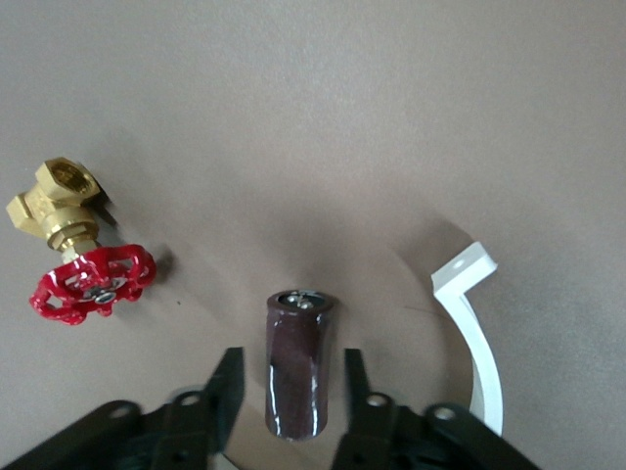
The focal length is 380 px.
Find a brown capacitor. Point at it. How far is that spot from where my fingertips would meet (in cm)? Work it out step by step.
Where the fingertips would meet: at (292, 382), depth ≈ 16.4 cm
Brown capacitor: at (297, 377), depth ≈ 16.1 cm
Ahead = object depth - fingertip depth = 16.1 - 16.4 = -0.3 cm
Right of the fingertips ≈ 0.3 cm
Down from the fingertips ≈ -0.3 cm
Distance = √(ahead² + right² + down²) = √((-0.3)² + 0.3² + (-0.3)²) = 0.5 cm
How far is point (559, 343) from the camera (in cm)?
16.5
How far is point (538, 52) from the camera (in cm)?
14.8
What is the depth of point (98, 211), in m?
0.20
